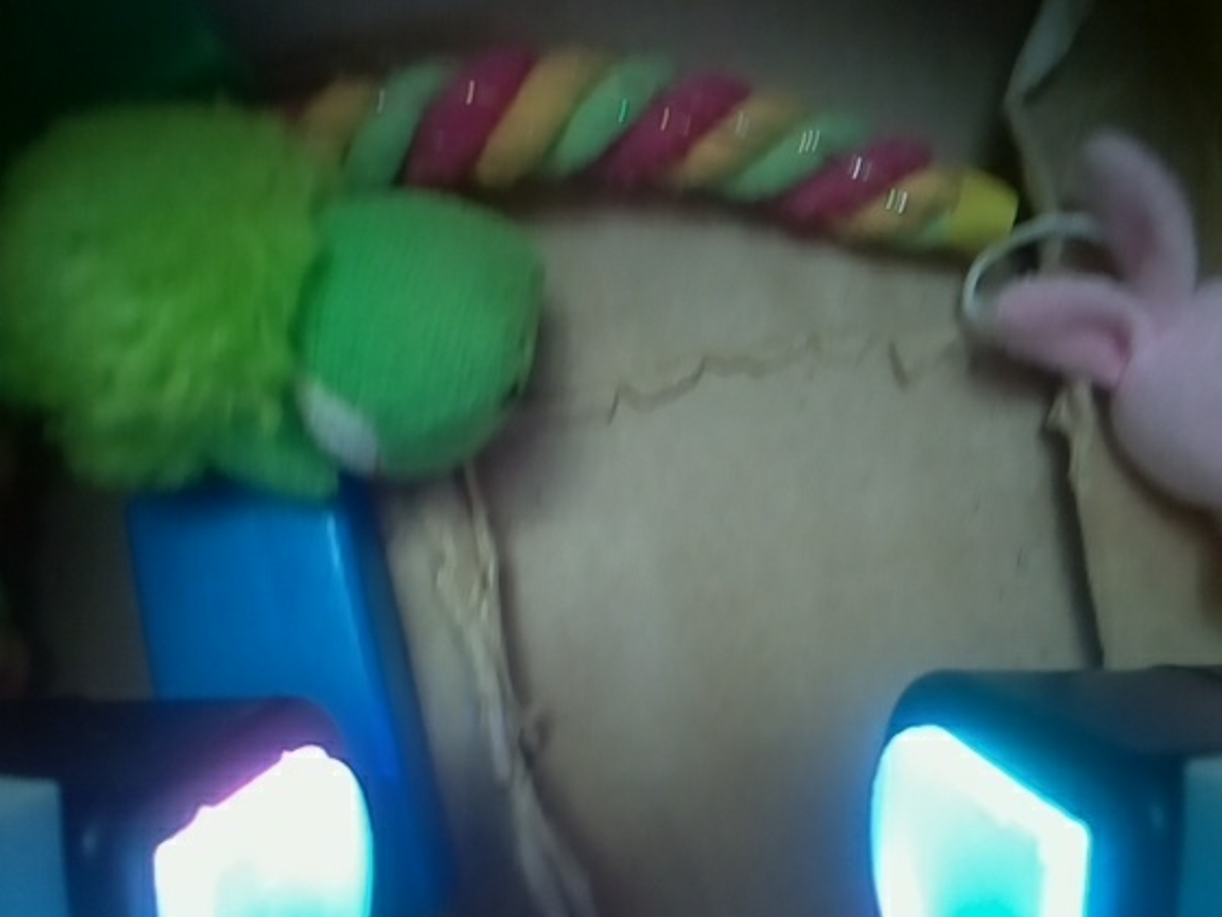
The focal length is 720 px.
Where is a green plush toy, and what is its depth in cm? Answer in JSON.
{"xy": [201, 310], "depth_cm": 7.1}
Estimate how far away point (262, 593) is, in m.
0.095
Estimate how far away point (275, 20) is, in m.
0.117
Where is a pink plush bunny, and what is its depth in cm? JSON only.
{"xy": [1207, 369], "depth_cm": 10.5}
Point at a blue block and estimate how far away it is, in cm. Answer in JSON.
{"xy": [264, 593], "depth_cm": 9.5}
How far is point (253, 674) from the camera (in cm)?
9.5
